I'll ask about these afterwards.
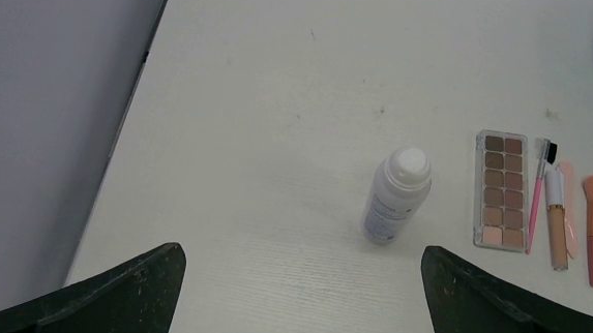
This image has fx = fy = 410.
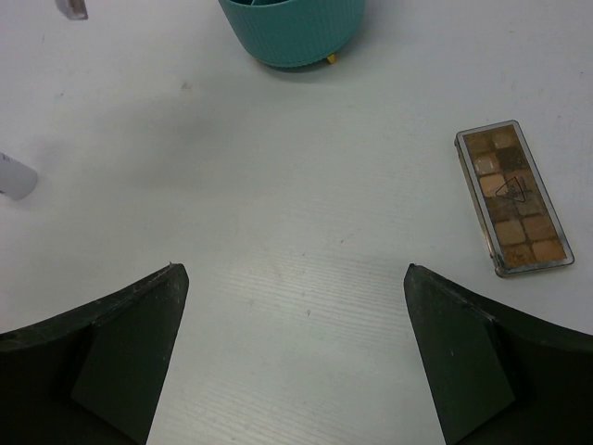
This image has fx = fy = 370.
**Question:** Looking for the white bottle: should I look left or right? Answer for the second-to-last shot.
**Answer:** right

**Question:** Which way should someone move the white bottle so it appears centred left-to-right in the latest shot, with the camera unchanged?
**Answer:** right

